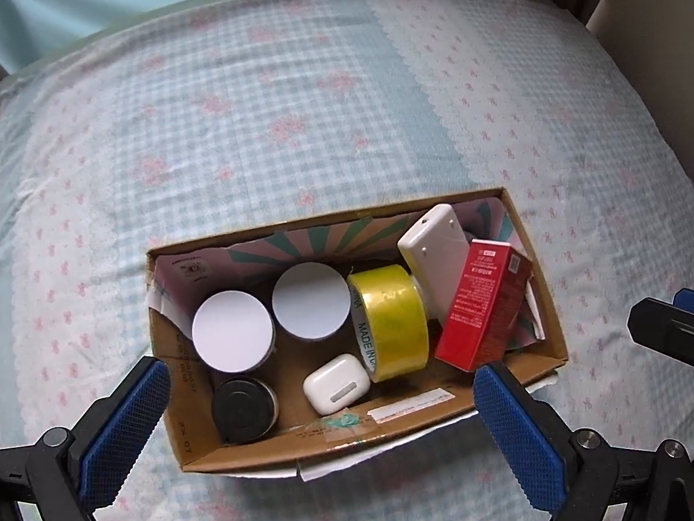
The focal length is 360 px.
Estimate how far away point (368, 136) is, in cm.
42.7
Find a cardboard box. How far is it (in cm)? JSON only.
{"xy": [491, 290], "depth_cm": 26.2}
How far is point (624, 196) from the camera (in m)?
0.425
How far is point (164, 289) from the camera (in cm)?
27.7
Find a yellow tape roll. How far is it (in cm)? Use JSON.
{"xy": [389, 322], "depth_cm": 26.4}
